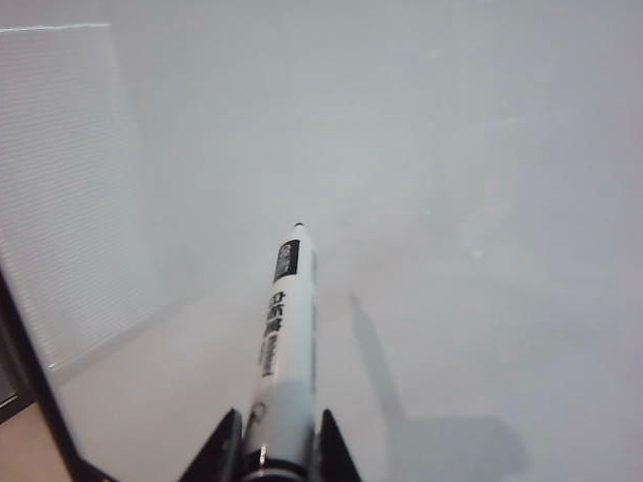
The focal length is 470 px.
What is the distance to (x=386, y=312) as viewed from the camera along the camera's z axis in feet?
1.03

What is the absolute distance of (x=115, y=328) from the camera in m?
0.55

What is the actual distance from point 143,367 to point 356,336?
1.055 feet

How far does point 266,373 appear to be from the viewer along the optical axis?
0.11 metres

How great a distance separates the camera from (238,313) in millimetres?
407

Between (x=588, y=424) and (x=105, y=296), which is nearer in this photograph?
(x=588, y=424)

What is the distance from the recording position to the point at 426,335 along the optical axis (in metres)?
0.30

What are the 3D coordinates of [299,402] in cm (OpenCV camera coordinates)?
(-0.5, 3.5, 10.2)

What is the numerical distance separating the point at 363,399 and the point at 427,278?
12.5cm

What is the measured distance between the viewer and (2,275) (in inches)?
26.90

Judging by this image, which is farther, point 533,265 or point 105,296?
point 105,296

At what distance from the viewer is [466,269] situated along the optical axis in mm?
271

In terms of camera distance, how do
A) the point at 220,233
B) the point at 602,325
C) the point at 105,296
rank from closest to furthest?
the point at 602,325
the point at 220,233
the point at 105,296

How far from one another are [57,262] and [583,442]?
0.56 meters

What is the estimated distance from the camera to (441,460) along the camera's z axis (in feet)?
1.11

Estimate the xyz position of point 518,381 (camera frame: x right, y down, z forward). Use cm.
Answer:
(11.5, 8.2, 27.7)

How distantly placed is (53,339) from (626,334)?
27.18 inches

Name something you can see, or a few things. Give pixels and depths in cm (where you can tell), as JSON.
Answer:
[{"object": "whiteboard", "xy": [452, 146]}, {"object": "marker pen", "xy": [285, 333], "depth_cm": 12.1}]
